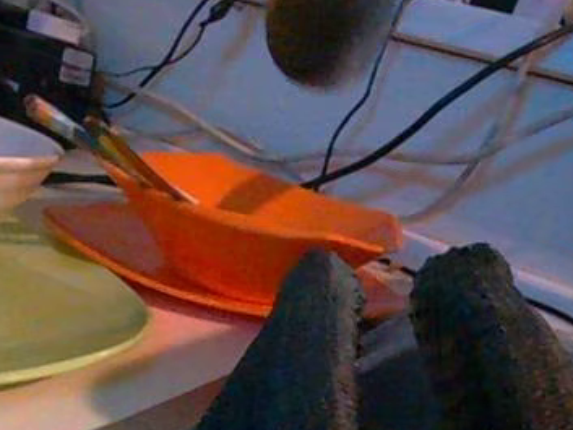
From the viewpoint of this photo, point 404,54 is 55.9 cm away.
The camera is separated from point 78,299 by 30.5 cm.
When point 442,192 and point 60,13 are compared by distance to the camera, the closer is point 442,192.
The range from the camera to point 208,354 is 30.2 cm.
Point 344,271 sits 9.0 cm from the camera.
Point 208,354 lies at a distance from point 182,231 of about 7.7 cm.
